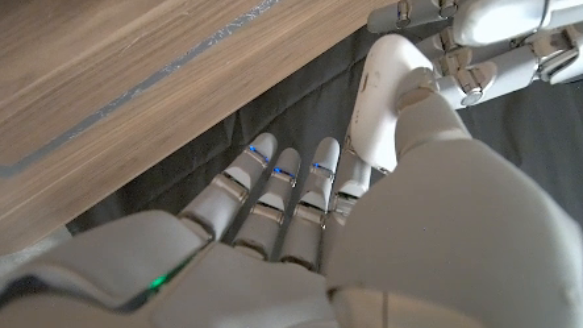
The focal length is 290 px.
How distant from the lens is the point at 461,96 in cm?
17.7

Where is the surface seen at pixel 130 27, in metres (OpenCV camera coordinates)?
(-0.137, -0.107, 0.283)

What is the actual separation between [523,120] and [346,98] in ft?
1.489

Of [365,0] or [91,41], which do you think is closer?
[91,41]

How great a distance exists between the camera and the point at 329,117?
2.084 feet

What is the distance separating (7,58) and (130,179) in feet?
1.265

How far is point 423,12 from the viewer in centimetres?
22.2

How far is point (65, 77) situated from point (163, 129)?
0.705ft

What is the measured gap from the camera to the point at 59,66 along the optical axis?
0.904 feet

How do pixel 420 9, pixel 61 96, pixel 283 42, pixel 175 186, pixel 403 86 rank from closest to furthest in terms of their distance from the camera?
pixel 403 86, pixel 420 9, pixel 61 96, pixel 283 42, pixel 175 186

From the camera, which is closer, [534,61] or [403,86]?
[403,86]

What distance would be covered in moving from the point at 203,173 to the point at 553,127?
0.850 metres

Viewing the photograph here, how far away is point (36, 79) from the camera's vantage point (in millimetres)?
272

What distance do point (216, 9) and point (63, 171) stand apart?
0.957 ft

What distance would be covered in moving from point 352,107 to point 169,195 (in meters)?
0.421

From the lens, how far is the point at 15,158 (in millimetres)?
342

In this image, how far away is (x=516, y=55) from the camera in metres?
0.165

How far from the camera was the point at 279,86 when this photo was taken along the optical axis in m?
0.634

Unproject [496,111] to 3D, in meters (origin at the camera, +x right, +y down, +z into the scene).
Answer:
(0.499, -0.117, 0.680)

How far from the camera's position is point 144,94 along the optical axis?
1.251 ft

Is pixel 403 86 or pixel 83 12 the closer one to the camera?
pixel 403 86

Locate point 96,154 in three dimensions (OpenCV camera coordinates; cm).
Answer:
(-26.7, -0.8, 43.8)

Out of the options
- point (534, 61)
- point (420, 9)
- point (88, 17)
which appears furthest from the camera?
point (88, 17)
